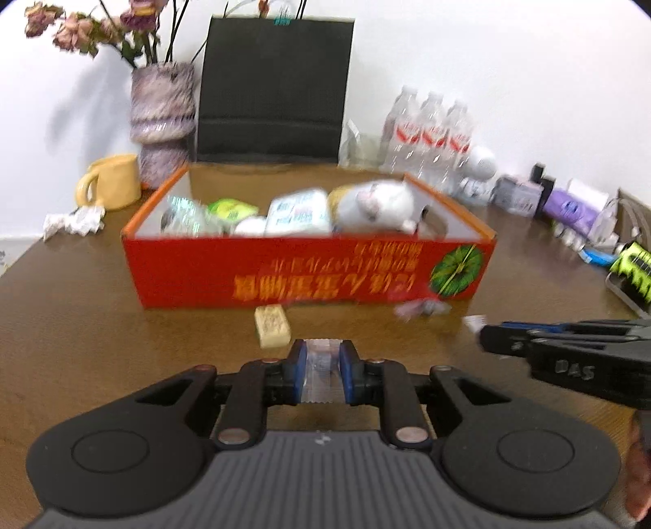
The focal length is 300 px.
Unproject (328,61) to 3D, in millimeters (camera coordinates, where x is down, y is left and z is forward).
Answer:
(-356, -6, 423)

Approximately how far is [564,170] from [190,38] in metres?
1.05

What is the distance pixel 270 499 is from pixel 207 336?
196 mm

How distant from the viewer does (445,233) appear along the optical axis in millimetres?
346

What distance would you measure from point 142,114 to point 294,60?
0.28 m

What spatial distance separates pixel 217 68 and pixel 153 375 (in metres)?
0.48

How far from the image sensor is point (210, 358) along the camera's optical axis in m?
0.20

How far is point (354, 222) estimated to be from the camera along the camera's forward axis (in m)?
0.30

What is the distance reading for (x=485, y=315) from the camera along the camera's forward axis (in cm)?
27.8

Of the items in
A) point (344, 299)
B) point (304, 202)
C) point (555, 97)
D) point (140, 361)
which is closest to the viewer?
point (140, 361)

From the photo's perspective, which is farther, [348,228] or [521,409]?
[348,228]

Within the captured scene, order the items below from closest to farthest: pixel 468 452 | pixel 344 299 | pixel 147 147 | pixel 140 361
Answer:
pixel 468 452 < pixel 140 361 < pixel 344 299 < pixel 147 147

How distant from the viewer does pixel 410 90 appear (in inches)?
20.73

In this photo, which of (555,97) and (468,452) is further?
(555,97)

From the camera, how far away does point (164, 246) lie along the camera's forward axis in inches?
7.96

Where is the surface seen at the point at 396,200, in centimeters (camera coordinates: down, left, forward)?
(-6.8, -6.8, 27.5)

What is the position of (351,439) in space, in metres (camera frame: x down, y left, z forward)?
(0.036, -0.006, 0.059)

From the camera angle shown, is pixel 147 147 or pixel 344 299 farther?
pixel 147 147

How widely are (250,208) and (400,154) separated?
367 millimetres

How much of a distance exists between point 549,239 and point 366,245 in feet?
1.76

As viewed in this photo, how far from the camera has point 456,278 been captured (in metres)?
0.27

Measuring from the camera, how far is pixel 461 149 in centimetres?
58.0

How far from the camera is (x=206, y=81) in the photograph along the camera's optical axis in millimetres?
419
